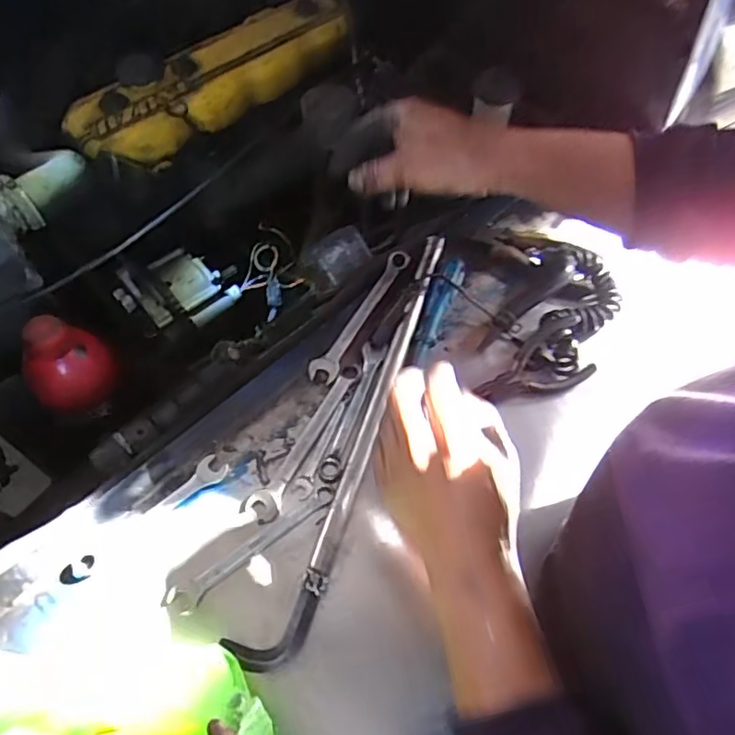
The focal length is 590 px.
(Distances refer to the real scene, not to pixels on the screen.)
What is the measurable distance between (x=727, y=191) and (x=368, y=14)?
73.3 centimetres

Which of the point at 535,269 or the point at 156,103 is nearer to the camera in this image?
the point at 535,269

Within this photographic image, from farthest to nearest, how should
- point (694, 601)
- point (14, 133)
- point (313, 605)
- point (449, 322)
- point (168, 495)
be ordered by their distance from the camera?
point (14, 133)
point (449, 322)
point (168, 495)
point (313, 605)
point (694, 601)

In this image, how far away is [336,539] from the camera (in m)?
0.494

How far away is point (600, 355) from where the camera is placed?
588mm

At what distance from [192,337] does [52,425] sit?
222mm

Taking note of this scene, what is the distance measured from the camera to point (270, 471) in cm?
52.6

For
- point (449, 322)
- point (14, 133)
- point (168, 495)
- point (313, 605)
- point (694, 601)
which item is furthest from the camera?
point (14, 133)

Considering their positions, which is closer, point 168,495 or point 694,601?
point 694,601

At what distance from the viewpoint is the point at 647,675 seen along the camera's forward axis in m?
0.270

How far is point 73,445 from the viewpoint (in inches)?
28.79

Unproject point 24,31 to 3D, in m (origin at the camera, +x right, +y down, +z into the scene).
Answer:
(-0.556, -0.544, 0.949)

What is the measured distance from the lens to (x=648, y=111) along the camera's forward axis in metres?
0.723

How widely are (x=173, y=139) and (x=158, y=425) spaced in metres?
0.481

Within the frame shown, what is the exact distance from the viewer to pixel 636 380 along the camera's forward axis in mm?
563

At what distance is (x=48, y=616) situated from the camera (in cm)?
47.1

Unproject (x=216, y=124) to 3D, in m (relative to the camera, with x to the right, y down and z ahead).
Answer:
(-0.229, -0.368, 0.889)

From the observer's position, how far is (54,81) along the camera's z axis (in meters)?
1.030

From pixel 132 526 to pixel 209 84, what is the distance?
0.632m

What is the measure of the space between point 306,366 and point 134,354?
337 millimetres

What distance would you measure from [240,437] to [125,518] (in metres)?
0.118

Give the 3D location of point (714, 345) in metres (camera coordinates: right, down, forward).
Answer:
(0.326, -0.020, 0.551)
